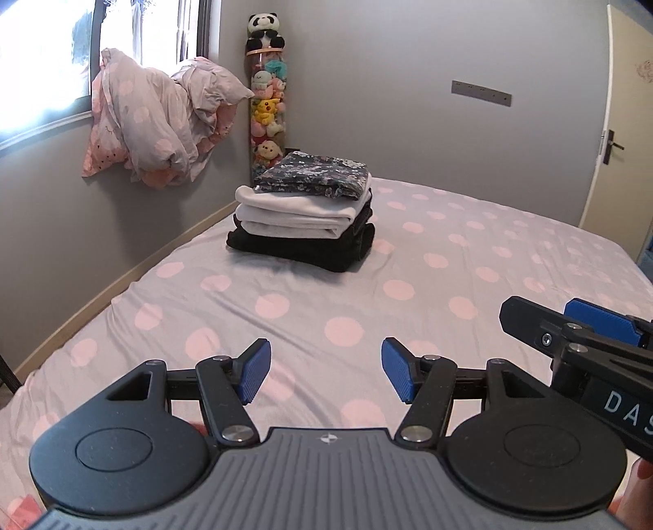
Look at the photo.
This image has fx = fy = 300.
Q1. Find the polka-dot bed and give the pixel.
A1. (x=449, y=261)

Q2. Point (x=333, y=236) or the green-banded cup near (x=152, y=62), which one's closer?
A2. not found

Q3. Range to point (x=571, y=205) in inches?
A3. 64 inches

